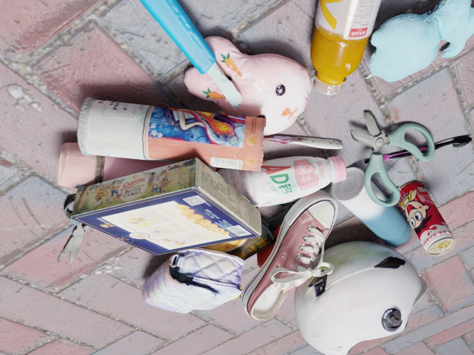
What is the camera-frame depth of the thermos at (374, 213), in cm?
81.3
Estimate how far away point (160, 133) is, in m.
0.520
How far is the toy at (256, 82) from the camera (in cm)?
57.3
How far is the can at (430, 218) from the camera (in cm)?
80.0
